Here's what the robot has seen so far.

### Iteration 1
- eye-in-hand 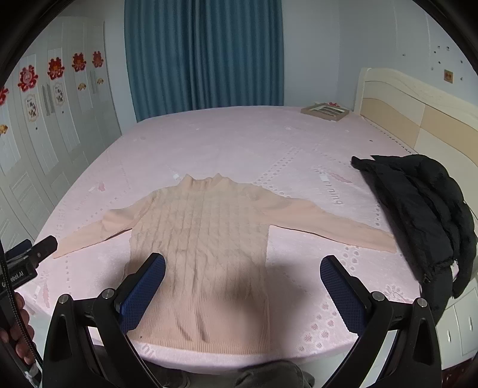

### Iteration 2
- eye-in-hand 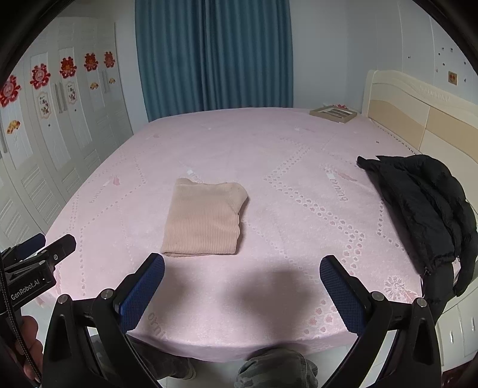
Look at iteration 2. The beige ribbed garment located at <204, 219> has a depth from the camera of 445 mm.
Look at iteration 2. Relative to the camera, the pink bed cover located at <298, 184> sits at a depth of 626 mm.
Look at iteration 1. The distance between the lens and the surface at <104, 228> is 474 mm.
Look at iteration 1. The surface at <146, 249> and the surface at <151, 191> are 271 mm apart.
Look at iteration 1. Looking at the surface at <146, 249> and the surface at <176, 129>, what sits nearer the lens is the surface at <146, 249>.
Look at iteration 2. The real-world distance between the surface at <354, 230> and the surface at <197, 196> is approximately 464 mm.
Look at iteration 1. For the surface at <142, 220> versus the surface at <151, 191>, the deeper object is the surface at <151, 191>.
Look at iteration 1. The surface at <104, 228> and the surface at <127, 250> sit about 153 mm from each other.
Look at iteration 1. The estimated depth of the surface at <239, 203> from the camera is 543 mm.
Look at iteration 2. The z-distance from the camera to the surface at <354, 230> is 452 mm.
